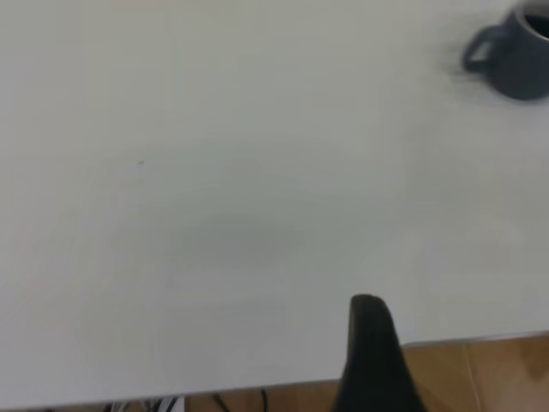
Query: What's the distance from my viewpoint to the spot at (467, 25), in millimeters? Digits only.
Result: 639
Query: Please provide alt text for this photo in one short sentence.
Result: A mostly bare white tabletop with a dark mug near one corner, viewed from above a wooden-looking floor.
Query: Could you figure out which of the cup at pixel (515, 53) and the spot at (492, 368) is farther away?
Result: spot at (492, 368)
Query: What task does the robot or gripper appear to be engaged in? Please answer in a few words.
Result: Possibly approaching a mug on a table
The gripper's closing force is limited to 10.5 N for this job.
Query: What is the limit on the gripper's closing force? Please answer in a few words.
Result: 10.5 N
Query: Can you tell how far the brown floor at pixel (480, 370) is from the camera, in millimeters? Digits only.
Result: 1330
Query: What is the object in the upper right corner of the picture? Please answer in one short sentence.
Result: It is a dark grey mug with a handle.
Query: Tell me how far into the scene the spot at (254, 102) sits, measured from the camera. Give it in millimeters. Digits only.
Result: 585
